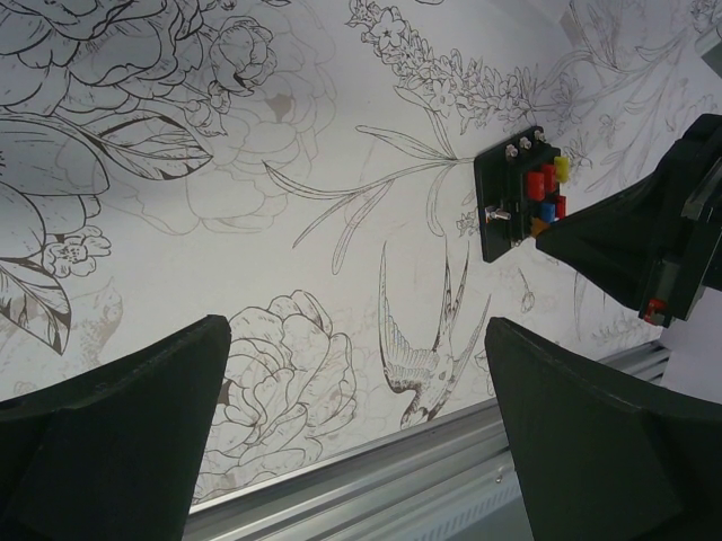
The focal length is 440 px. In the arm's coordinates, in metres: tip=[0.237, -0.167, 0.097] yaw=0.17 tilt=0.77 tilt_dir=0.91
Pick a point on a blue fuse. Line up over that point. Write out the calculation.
Blue fuse: at (547, 211)
Going straight down, the gripper lands at: (239, 250)
Offset right in the image ≈ 0.222 m
Offset up in the image ≈ -0.008 m, ignoring height (the point only appears above the landing spot because of the viewpoint)
Image right, in the arm's axes = (cos(yaw), sin(yaw)) = (cos(0.17), sin(0.17)) = (0.986, 0.169)
Image up, in the arm's axes = (-sin(yaw), cos(yaw)) = (-0.169, 0.986)
Move = offset right × image right + offset up × image up = 0.222 × (0.986, 0.169) + (-0.008) × (-0.169, 0.986) = (0.220, 0.030) m
New position = tip + move = (0.237, -0.167) + (0.220, 0.030) = (0.457, -0.137) m
Length of the move = √(0.220² + 0.030²) = 0.222 m
Lined up before the move (within 0.02 m)? 0.222 ≥ 0.02, so no
